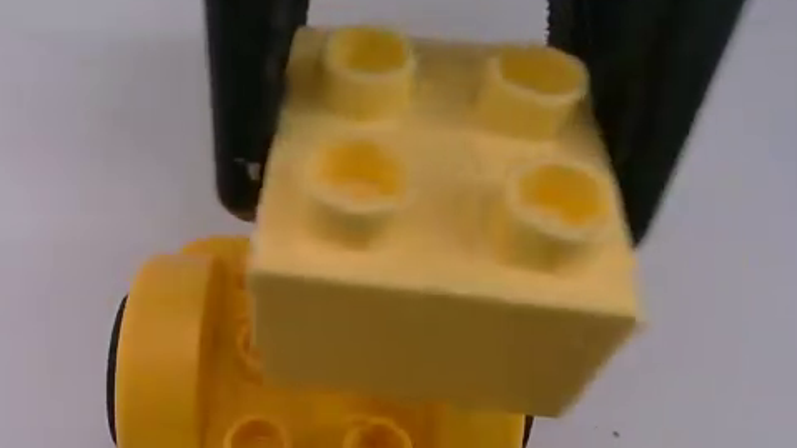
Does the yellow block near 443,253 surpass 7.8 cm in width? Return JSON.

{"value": false}

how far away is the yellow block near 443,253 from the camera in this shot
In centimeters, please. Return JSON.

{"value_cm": 5.6}

